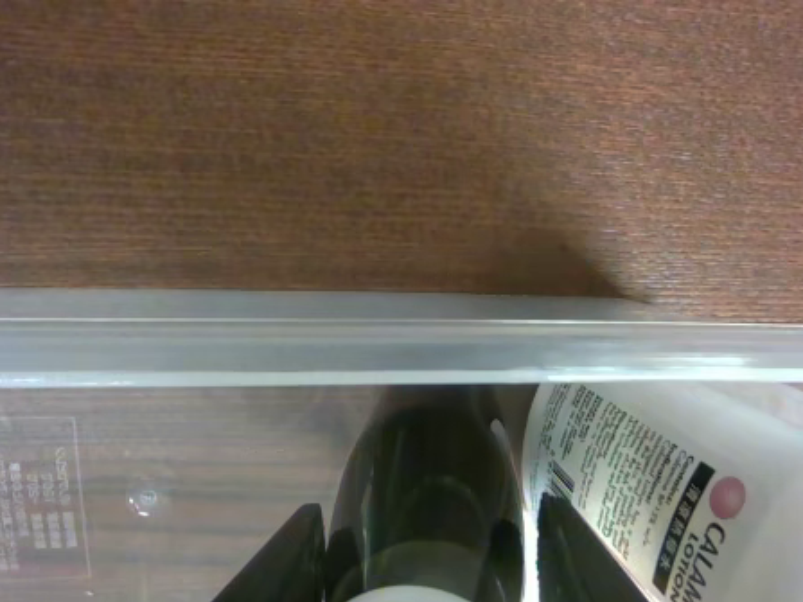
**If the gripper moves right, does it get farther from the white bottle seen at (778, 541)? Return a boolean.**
false

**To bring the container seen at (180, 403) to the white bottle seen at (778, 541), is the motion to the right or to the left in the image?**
right

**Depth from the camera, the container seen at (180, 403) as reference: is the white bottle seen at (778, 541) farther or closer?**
closer

